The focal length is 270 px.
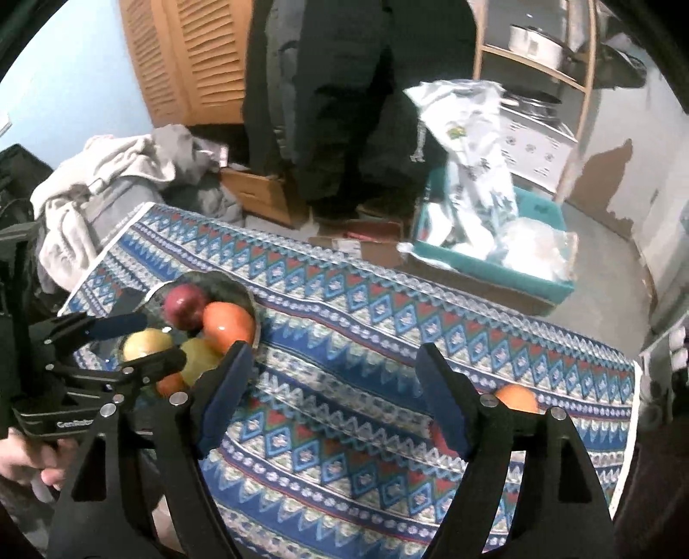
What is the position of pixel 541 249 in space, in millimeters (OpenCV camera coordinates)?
(401, -56, 394)

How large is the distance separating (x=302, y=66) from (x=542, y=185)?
618 millimetres

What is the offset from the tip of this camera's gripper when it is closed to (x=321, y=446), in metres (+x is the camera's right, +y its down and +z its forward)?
(-0.014, 0.148, 0.120)

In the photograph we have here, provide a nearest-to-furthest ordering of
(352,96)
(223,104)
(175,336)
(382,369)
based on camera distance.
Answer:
(382,369) < (175,336) < (352,96) < (223,104)

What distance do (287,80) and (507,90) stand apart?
1.957 ft

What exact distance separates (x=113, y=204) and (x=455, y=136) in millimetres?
760

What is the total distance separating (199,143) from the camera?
0.83 m

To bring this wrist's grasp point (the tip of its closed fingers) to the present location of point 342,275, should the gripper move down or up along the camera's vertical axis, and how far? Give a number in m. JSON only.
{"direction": "up", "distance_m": 0.041}

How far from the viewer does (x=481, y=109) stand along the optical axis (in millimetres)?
384

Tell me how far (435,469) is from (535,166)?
666 millimetres

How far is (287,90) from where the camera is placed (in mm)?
442

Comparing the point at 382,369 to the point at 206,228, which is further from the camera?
the point at 206,228

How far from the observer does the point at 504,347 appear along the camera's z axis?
293mm

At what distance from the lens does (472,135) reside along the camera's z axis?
0.41m

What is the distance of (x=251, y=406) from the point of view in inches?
10.72

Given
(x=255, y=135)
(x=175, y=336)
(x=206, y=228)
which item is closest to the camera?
(x=175, y=336)

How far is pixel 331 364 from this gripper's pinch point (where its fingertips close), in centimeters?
18.6

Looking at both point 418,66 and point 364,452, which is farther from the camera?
point 418,66

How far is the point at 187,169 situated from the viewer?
0.73 meters

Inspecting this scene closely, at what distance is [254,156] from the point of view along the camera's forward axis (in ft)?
2.07

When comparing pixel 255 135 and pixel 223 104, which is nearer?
pixel 255 135

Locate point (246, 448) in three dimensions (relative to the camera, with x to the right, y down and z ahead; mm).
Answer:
(-94, 186, 236)

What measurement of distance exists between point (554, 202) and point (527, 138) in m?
0.17

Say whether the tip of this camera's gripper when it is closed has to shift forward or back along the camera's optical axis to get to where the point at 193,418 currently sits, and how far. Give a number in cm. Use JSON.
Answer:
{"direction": "back", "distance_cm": 6.3}

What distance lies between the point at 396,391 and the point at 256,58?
68.8 centimetres

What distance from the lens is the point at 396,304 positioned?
1.125 feet

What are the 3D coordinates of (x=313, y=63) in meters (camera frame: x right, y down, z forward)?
(-0.035, -0.383, 0.360)
